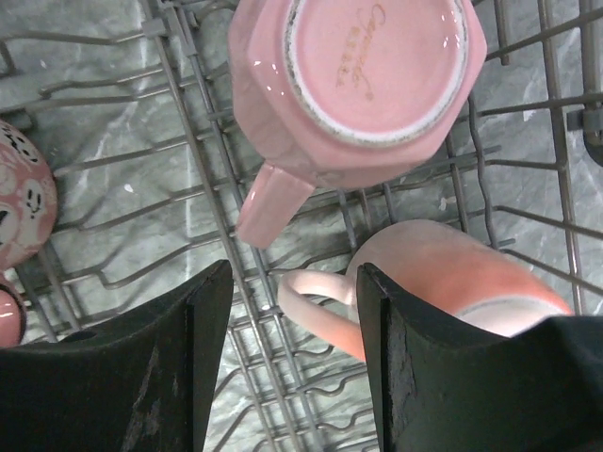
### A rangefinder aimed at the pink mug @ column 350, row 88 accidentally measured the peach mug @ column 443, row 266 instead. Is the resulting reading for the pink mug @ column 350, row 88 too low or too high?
too high

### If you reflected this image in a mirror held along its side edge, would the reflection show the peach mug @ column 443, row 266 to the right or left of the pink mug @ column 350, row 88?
left

